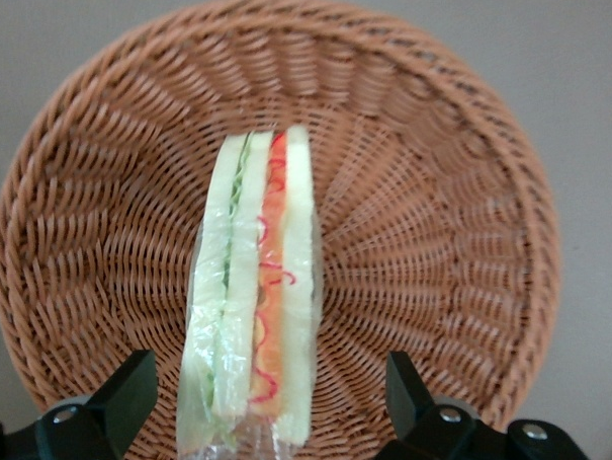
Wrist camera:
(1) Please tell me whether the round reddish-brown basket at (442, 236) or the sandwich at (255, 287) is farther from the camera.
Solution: The more distant is the round reddish-brown basket.
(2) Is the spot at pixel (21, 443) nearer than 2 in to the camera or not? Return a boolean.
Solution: False
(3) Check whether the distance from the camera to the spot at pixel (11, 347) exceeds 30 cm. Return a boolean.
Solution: False
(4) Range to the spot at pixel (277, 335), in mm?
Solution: About 149 mm.
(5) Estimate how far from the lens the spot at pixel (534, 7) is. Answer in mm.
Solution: The depth is 230 mm.
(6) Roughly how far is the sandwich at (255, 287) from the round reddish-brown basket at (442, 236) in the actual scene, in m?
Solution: Around 0.138 m.
